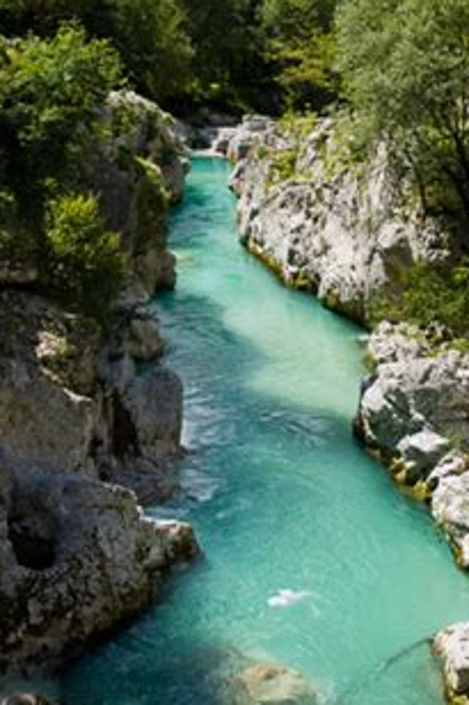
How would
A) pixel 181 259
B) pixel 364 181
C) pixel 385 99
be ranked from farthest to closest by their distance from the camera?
1. pixel 181 259
2. pixel 364 181
3. pixel 385 99

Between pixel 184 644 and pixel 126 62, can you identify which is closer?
pixel 184 644

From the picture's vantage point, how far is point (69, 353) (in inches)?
701

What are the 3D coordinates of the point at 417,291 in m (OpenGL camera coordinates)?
(4.74, 1.61, -24.00)

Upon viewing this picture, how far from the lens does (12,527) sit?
1480 centimetres

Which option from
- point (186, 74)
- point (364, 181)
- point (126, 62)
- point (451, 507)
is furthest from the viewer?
point (186, 74)

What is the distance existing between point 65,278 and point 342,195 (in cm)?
1505

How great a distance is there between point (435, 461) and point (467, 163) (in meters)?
9.28

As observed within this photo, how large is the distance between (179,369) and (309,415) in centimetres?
441

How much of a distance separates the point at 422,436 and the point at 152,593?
280 inches

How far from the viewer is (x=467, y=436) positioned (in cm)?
2024

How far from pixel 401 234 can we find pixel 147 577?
46.6ft

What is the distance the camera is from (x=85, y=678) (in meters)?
14.3

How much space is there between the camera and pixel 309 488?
20.1m

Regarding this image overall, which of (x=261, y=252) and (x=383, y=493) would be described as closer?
(x=383, y=493)

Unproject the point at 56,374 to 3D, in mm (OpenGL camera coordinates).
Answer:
(-3264, -346, -17381)

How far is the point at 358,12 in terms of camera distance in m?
27.3

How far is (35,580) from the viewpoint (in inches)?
562

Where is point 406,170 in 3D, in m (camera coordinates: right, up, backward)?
(5.00, 5.31, -26.54)

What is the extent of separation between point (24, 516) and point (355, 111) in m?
17.5

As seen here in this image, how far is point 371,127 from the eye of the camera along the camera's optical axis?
25.1 metres

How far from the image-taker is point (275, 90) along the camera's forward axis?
74.9 m

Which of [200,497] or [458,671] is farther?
[200,497]
